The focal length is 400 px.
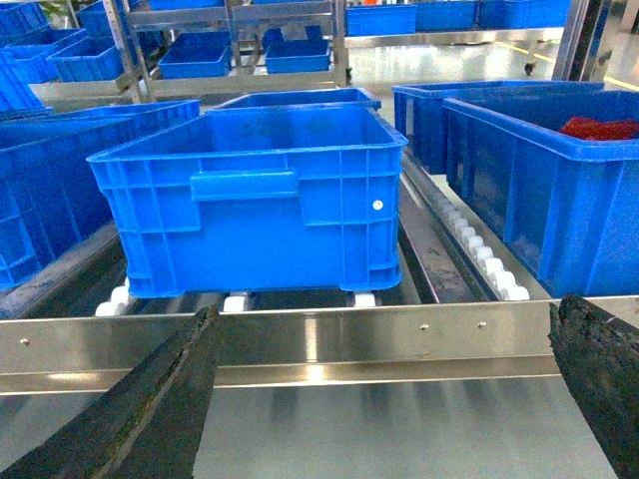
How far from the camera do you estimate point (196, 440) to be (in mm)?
89

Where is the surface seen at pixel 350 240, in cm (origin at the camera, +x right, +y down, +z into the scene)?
(2.7, -0.7, 42.3)

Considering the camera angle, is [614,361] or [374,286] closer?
[614,361]

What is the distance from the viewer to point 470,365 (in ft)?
1.413

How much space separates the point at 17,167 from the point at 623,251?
68.8cm

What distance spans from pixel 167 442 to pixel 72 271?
52.6cm

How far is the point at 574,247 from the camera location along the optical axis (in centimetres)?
40.2

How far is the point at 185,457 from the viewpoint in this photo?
0.277 ft

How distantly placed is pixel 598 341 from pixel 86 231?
696 mm

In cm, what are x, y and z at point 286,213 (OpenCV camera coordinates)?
(-3.9, -3.5, 40.3)

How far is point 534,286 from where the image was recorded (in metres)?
0.452

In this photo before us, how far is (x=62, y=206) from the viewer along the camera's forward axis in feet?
1.915

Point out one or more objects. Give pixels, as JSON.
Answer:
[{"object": "rail", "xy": [329, 340]}]

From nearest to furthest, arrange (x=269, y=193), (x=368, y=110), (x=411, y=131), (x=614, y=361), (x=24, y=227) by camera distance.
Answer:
(x=614, y=361)
(x=269, y=193)
(x=24, y=227)
(x=368, y=110)
(x=411, y=131)

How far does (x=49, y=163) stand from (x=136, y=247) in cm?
24.3

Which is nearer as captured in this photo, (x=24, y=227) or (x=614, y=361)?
(x=614, y=361)

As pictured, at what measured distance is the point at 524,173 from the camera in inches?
18.82

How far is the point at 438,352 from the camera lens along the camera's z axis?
1.394 ft
